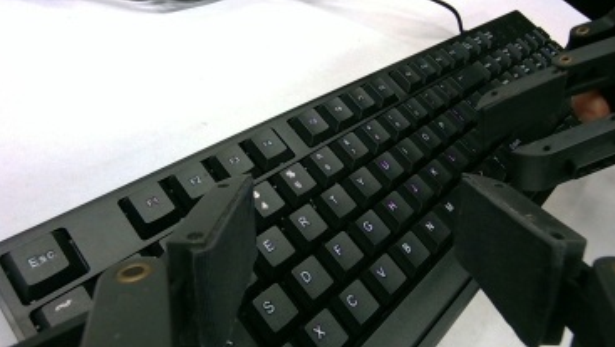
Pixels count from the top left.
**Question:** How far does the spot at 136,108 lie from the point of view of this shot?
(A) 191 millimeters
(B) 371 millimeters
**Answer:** A

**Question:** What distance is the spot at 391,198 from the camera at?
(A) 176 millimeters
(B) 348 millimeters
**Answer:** A

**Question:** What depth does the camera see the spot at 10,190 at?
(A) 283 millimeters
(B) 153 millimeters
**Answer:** B

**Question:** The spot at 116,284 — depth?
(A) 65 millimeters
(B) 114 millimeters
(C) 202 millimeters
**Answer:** A

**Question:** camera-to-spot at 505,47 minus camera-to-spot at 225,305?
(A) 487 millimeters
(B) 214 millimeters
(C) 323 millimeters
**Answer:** B

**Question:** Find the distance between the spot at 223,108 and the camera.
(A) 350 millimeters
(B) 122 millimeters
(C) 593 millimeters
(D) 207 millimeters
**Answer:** D

